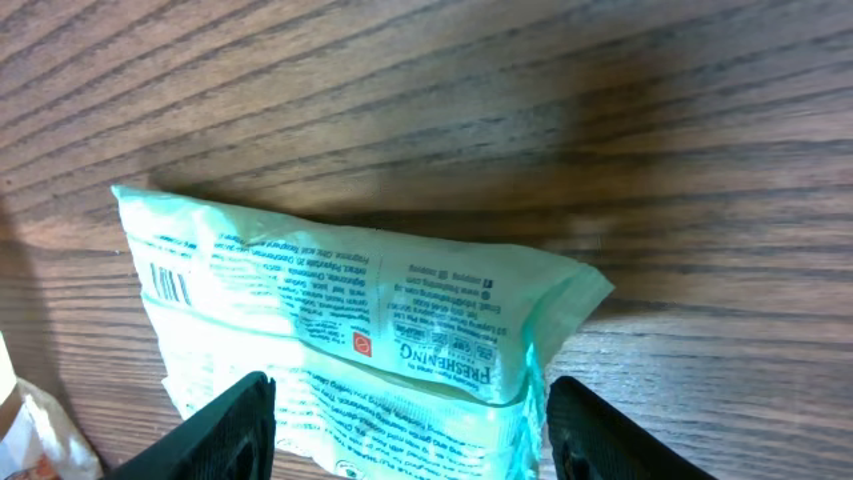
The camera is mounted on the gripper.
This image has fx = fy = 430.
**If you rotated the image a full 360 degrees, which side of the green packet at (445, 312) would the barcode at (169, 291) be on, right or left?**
Left

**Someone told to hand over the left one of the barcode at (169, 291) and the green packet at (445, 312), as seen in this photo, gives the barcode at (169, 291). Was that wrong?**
No

